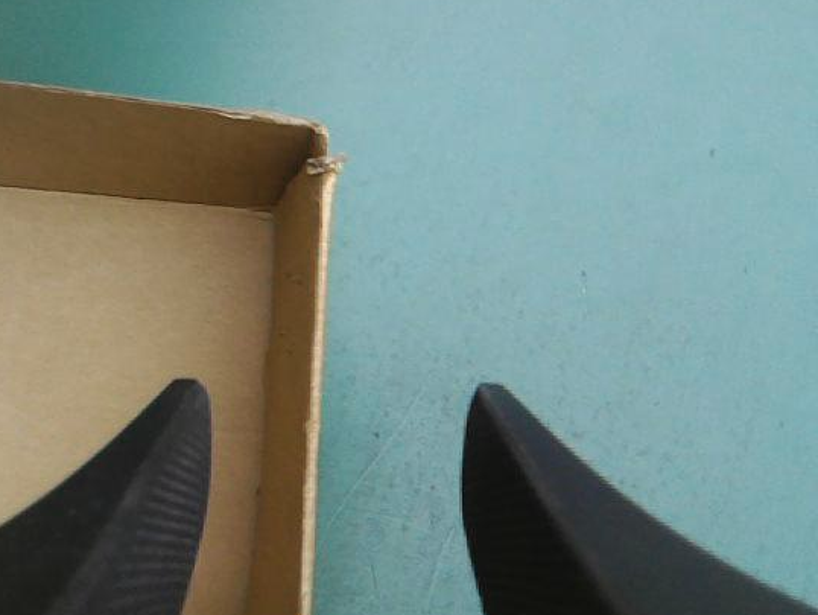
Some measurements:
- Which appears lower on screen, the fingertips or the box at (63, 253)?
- The fingertips
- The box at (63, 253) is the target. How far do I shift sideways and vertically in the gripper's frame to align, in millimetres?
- Left 114 millimetres / down 45 millimetres
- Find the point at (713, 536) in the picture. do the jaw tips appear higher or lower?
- Higher
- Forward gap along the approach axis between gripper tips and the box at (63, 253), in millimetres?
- Approx. 191 millimetres
